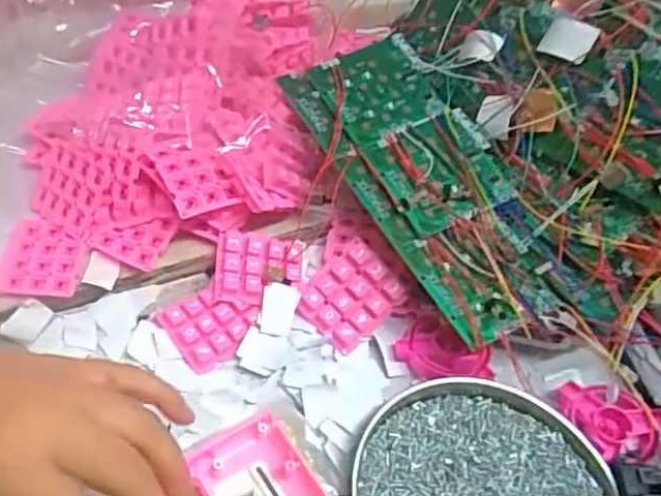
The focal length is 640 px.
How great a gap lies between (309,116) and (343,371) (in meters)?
0.168

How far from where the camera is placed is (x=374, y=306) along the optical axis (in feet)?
1.337

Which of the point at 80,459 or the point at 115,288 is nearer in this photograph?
the point at 80,459

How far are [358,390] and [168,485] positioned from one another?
0.151 meters

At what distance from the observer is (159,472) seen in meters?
0.256

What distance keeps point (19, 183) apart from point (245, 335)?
0.206 m

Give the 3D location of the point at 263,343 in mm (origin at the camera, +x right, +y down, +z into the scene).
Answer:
(-42, 59, 391)

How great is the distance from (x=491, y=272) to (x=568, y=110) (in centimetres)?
10.7

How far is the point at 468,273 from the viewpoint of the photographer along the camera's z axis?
0.394 meters

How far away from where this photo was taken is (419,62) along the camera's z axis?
0.468 m

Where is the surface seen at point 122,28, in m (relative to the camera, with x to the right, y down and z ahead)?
(-0.165, -0.173, 0.500)

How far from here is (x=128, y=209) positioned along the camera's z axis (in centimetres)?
40.6

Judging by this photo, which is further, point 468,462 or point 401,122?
point 401,122

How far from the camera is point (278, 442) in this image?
317 mm

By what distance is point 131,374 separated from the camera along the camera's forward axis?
28.4 centimetres

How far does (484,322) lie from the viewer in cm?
37.9

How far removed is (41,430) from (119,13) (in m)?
0.387

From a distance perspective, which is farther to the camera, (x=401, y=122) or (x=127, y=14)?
(x=127, y=14)

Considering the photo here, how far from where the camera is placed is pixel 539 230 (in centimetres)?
41.2

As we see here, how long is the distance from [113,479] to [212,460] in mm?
70

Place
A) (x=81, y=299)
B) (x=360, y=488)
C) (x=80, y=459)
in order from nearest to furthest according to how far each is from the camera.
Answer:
(x=80, y=459)
(x=360, y=488)
(x=81, y=299)

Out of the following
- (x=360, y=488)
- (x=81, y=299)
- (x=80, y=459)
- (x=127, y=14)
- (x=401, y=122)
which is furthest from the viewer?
(x=127, y=14)

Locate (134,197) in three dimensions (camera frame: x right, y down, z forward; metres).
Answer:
(-0.128, -0.033, 0.406)
